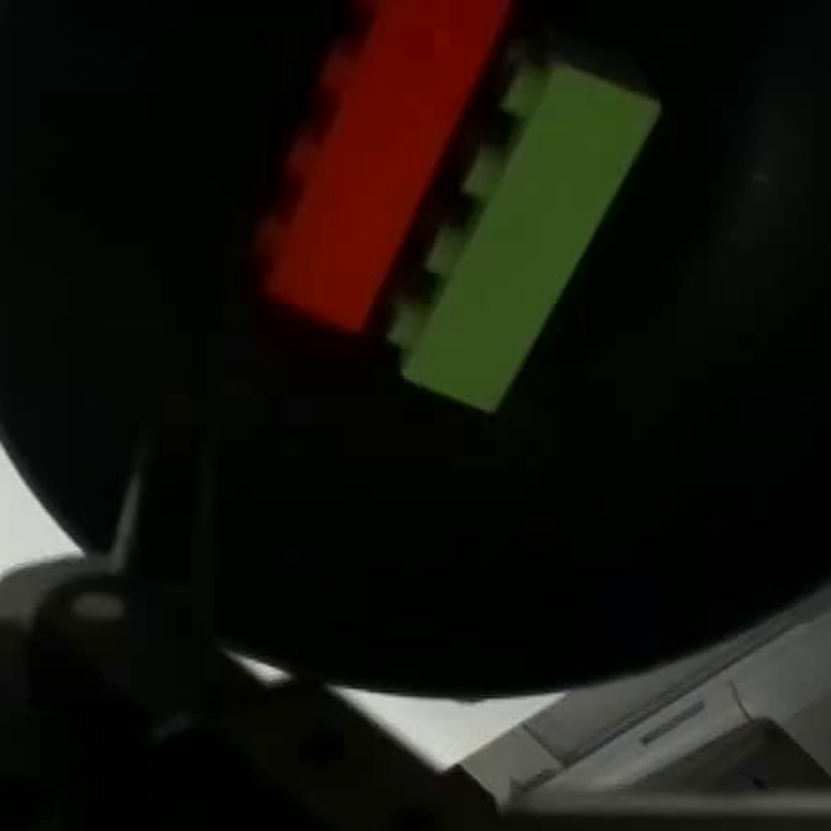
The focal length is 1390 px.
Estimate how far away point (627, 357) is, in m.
0.28
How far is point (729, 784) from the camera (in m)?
1.05
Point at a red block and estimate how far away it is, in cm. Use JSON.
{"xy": [405, 74], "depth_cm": 22.8}
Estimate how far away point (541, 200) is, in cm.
23.1
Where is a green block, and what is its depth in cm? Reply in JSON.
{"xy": [549, 184], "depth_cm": 23.0}
